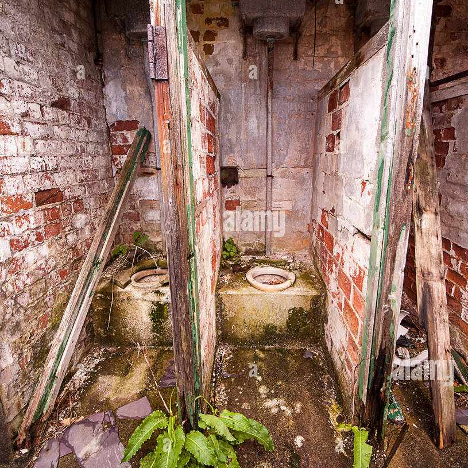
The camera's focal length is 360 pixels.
To fit around the leaning wooden plank @ <433, 283>, the fingers should spread 0.1 m.
The true length of the metal pipe @ <269, 142>, not its pixel size, is 1.4 m.
Of the two, the leaning wooden plank @ <433, 283> and the metal pipe @ <269, 142>, the one nearest the camera is the leaning wooden plank.
From one end to the other, the leaning wooden plank @ <433, 283> is roughly 1.5 m.
